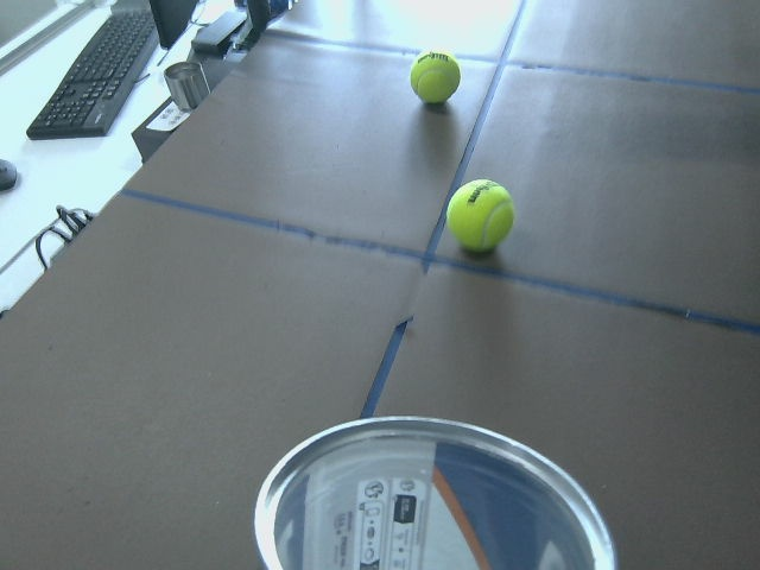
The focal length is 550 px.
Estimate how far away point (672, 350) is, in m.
0.487
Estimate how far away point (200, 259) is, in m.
0.604
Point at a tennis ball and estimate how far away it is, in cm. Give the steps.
Location: (481, 208)
Endpoints: (457, 237), (505, 190)
Apparent size = √((505 - 457)² + (237 - 190)²) = 67 px
Actual size ≈ 6.7 cm
Depth = focal length × actual size / apparent size = 550 × 6.7 / 67 = 55.0 cm
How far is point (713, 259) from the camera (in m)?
0.553
